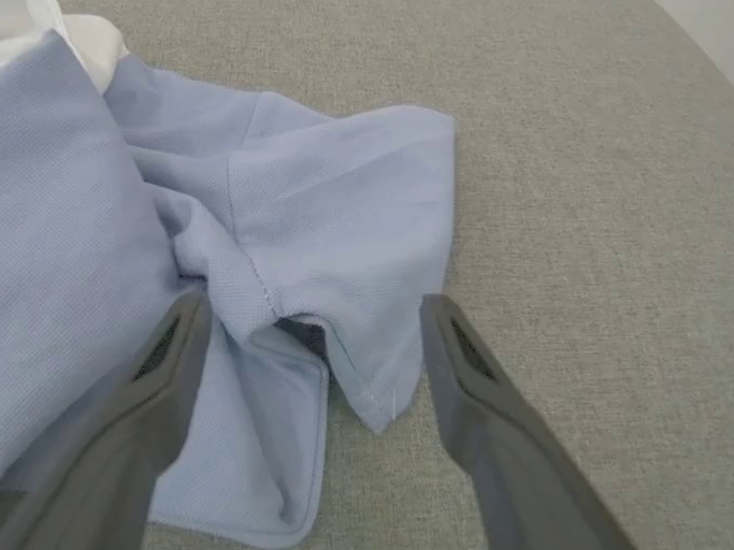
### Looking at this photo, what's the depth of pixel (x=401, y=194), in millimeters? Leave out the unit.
201

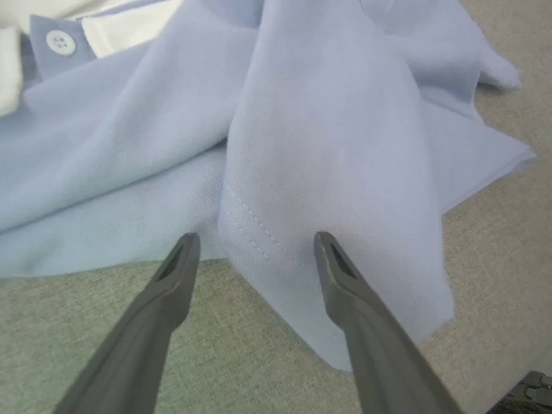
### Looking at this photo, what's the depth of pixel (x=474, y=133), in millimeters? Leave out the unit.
163

